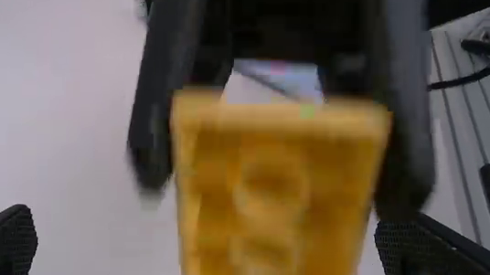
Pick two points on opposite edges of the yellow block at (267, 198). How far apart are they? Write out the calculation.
True size ≈ 3.1 cm
Opposite edges: (177, 198), (371, 198)
Size in the image = 371 − 177 = 194 px
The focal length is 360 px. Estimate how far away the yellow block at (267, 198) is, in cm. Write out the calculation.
Depth = focal length × true size ÷ size in the image = 360 × 3.1 ÷ 194 = 5.8 cm
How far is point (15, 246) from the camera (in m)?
0.085
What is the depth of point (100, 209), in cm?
31.1
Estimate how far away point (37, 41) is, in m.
0.424
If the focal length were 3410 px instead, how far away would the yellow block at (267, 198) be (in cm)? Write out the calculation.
Depth = focal length × true size ÷ size in the image = 3410 × 3.1 ÷ 194 = 54.5 cm
